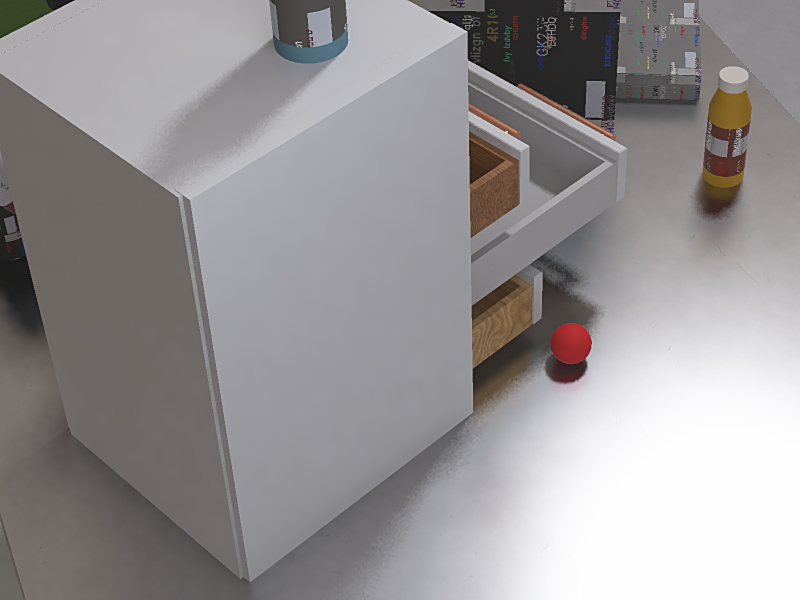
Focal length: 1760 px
(1) Is distance camera to the spot at (508, 77) smaller than 4 metres?
A. No B. Yes
Solution: B. Yes
(2) How far is the spot at (508, 77) from the spot at (18, 262)?
A. 0.56 metres B. 0.82 metres
Solution: A. 0.56 metres
(3) Given the bottle @ (727, 129) and the spot at (262, 466), return the one farther from the camera.
A. the spot at (262, 466) B. the bottle @ (727, 129)
Solution: B. the bottle @ (727, 129)
(4) How far away from the viewer does the ball @ (571, 343) sit?
A. 3.65 metres B. 1.68 metres
Solution: B. 1.68 metres
(5) So how far away from us is the spot at (18, 262) in this picture?
A. 1.85 metres B. 1.03 metres C. 0.58 metres D. 0.32 metres
Solution: A. 1.85 metres
(6) What distance is the spot at (584, 73) from the camera at?
A. 1.90 metres B. 4.08 metres C. 0.88 metres D. 8.79 metres
Solution: A. 1.90 metres
